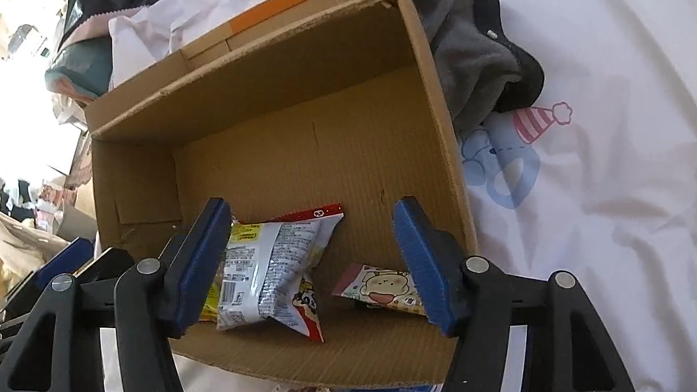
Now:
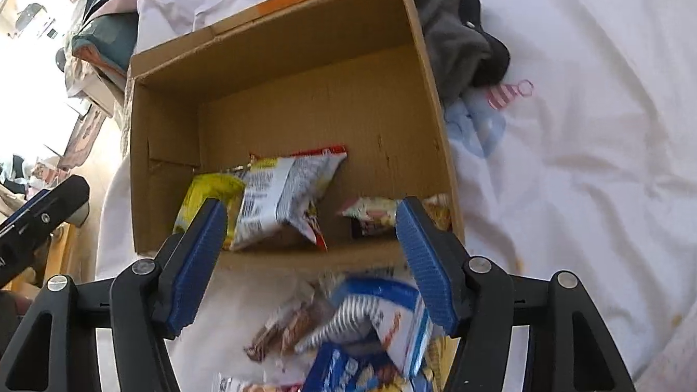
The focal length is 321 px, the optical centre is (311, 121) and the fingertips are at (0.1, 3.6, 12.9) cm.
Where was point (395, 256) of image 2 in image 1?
[399, 369]
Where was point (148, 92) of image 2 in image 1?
[110, 147]
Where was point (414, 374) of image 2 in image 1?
out of view
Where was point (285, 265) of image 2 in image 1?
[275, 368]
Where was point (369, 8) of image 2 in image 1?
[362, 28]
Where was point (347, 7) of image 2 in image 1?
[335, 30]
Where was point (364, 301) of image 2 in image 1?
out of view
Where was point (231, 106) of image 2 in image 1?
[210, 149]
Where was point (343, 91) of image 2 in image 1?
[335, 133]
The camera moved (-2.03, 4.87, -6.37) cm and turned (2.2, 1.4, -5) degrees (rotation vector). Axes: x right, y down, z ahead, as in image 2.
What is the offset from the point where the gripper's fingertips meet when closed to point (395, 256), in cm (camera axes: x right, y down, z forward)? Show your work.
In image 1: (399, 369)
Lens distortion: too large to triangulate
Estimated depth ≈ 17.9 cm
Right of the camera ≈ 5.1 cm
Down from the camera ≈ 8.3 cm
From the fingertips = (right, down, depth) - fingertips = (5.1, 8.3, 17.9) - (0.1, 3.6, 12.9) = (5.0, 4.7, 5.0) cm
Would closing now pinch that exact spot? no
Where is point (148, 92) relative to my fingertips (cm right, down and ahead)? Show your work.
In image 1: (110, 147)
Lens distortion: too large to triangulate
Estimated depth ≈ 31.4 cm
Right of the camera ≈ -17.6 cm
Down from the camera ≈ -3.2 cm
From the fingertips = (right, down, depth) - fingertips = (-17.6, -3.2, 31.4) - (0.1, 3.6, 12.9) = (-17.7, -6.8, 18.5) cm
Would closing now pinch that exact spot? no
